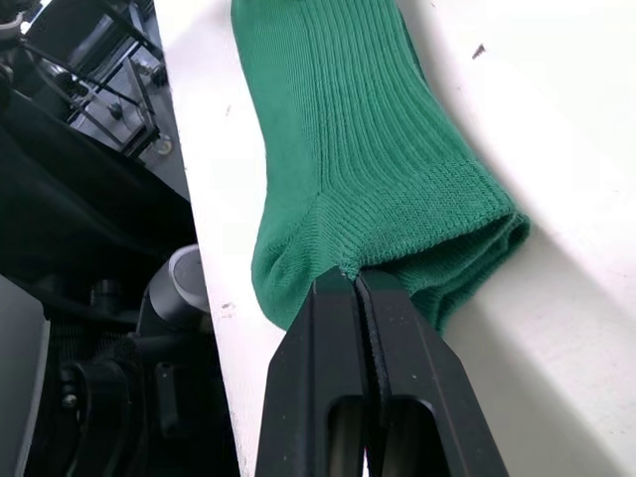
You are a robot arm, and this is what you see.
Input: how far is it point (370, 308) to the green cloth at (348, 158)
In m, please.
Output: 0.067 m
Input: Ranking the green cloth at (348, 158) and point (8, 414) by distance from the camera, which comes out farther?
Output: point (8, 414)
Input: Check if point (140, 418) is closer to camera than point (536, 203).
Output: no
Input: is point (355, 21) closer than 0.098 m to the camera
Output: no
